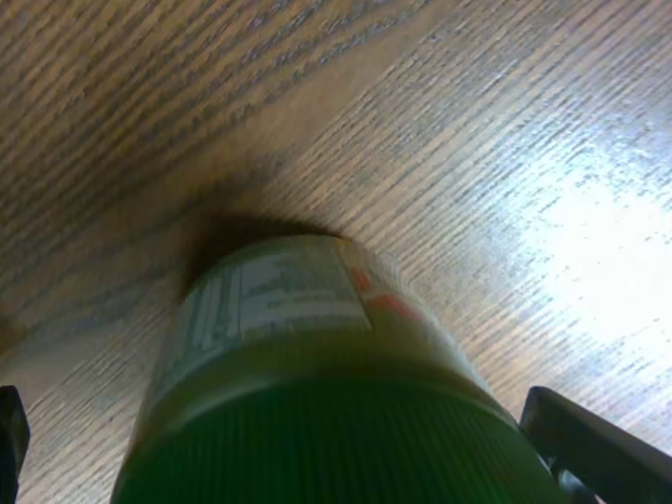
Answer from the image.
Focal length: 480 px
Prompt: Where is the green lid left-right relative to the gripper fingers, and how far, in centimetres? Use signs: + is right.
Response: 0.6

